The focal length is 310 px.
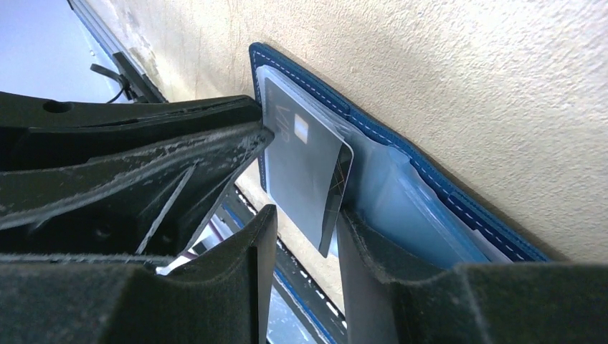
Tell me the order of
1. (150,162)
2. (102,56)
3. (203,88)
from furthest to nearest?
1. (102,56)
2. (203,88)
3. (150,162)

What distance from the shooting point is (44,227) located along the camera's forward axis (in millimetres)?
108

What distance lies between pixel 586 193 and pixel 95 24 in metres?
0.54

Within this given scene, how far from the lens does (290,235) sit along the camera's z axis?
243mm

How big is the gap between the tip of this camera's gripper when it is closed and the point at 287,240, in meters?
0.12

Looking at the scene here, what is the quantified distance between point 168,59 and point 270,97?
0.536 feet

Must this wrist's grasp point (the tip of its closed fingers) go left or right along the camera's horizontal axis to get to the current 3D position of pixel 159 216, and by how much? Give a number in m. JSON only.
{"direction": "left", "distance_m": 0.063}

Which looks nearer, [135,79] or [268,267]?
[268,267]

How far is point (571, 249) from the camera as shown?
0.250ft

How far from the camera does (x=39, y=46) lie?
19.26 inches

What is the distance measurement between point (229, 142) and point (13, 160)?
82 millimetres

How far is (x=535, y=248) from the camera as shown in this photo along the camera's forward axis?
8.1 cm

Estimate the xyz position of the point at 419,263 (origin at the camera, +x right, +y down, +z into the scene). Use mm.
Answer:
(27, 22, 78)

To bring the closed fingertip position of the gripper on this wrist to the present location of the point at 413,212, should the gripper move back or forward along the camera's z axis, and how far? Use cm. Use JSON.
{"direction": "back", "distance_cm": 5.0}

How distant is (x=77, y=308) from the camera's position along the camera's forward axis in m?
0.03

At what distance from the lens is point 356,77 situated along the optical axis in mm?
103

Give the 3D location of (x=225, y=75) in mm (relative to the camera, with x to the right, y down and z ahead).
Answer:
(-49, -60, 182)

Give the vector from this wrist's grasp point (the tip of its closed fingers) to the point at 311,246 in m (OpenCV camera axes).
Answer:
(0.003, 0.034, 0.071)

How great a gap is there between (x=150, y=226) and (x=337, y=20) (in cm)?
11.2

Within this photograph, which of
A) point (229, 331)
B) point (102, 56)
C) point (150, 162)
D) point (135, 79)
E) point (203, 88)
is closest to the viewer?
point (229, 331)

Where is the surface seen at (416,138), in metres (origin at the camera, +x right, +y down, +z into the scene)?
(0.033, -0.012, 0.096)

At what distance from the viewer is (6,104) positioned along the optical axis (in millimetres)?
114

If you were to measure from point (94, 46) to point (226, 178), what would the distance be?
537mm

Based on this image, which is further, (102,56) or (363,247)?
(102,56)

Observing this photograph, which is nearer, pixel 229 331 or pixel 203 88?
pixel 229 331

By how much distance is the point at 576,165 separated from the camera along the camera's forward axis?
0.07 metres
